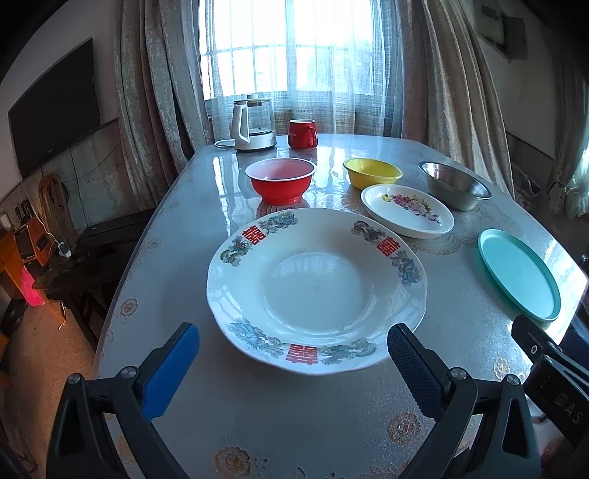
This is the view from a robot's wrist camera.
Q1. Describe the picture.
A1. A robot gripper reaches over a table set with plates, bowls, a mug and a kettle-like jug, in front of a curtained window.

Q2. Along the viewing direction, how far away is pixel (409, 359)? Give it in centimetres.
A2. 8.0cm.

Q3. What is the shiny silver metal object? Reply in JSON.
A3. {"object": "bowl"}

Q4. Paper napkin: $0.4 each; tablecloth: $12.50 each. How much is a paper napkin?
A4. A paper napkin costs $0.4.

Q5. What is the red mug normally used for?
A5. It is normally used for drinking hot drinks such as coffee or tea.

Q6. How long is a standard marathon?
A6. About 42.2 kilometres

